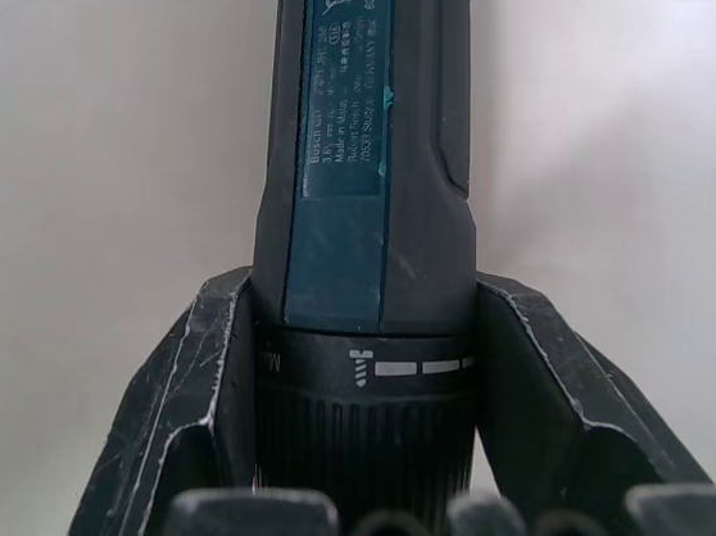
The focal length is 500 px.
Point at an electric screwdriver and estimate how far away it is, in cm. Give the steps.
Pixel: (365, 286)
Edge pixels: (257, 223), (472, 223)
Apparent size = 472 - 257 = 215 px
Real size: about 3.3 cm
Distance = focal length * real size / apparent size = 500 * 3.3 / 215 = 7.7 cm
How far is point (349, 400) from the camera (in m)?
0.070
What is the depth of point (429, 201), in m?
0.073
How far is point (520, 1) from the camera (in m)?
0.108
